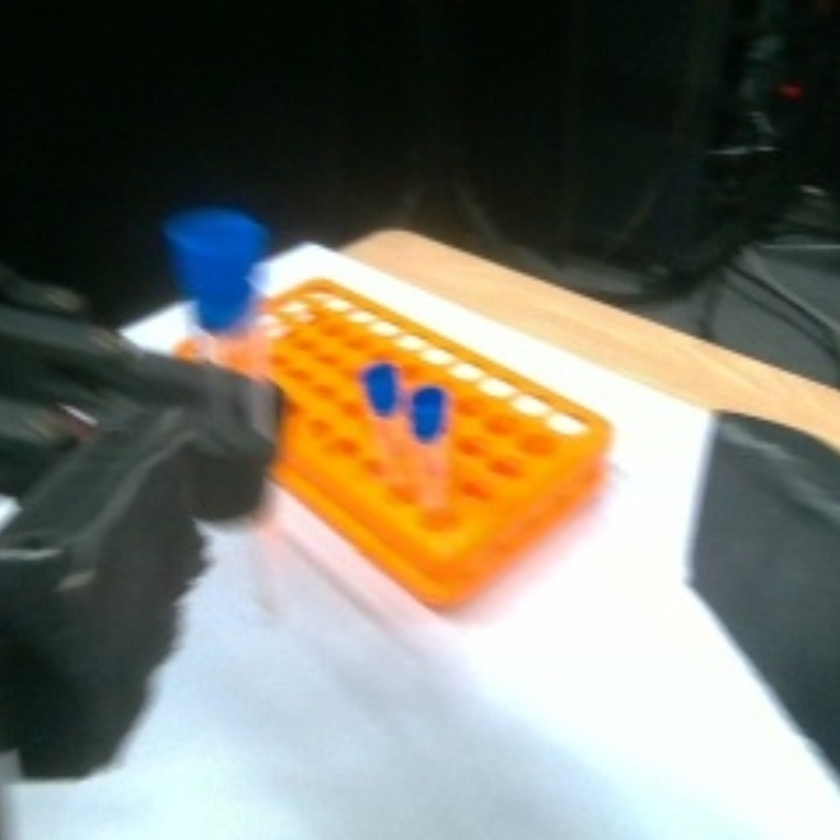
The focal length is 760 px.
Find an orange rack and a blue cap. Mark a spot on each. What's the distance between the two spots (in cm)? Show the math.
Orange rack: pixel (523, 439), depth ≈ 36.8 cm
Blue cap: pixel (215, 236), depth ≈ 14.4 cm
Offset across the image ≈ 11.4 cm
Depth offset = 36.8 − 14.4 = 22.4 cm
Straight-line distance = √(offset across the image² + depth offset²) = √(11.4² + 22.4²) = 25.1 cm
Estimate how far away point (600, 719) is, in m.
0.30
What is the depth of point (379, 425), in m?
0.32
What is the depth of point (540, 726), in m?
0.30
